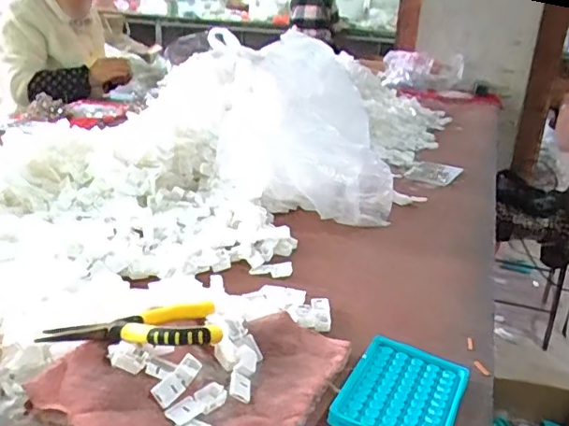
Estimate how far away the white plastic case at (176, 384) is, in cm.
47.1
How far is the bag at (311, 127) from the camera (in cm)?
85.5
